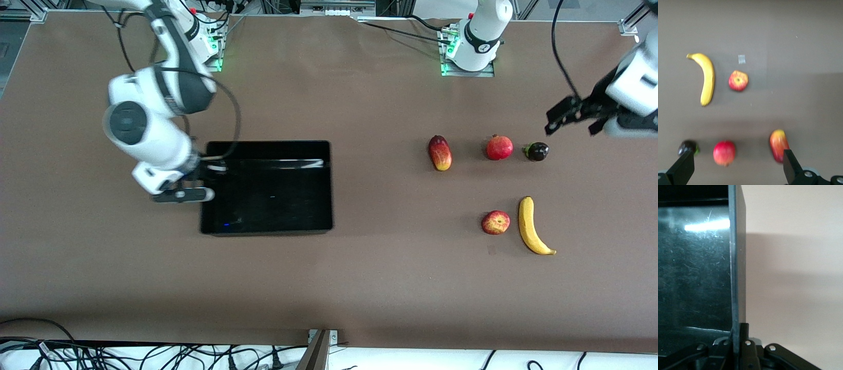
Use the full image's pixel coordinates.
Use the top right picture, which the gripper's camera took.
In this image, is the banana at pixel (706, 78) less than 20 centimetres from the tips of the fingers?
Nope
